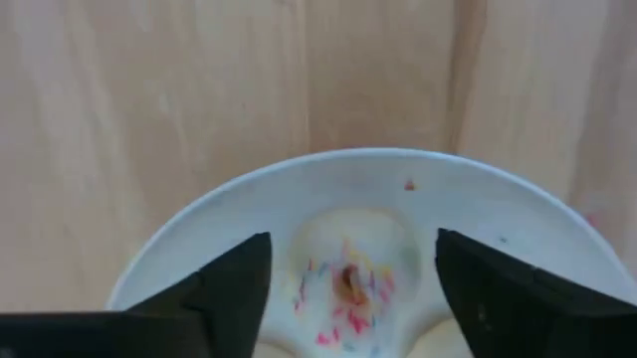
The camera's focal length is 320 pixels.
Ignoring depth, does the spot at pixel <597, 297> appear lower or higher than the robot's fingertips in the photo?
lower
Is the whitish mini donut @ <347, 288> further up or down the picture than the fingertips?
down
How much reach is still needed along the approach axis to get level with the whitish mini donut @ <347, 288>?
0.7 cm
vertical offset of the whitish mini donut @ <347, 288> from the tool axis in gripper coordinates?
2.6 cm down
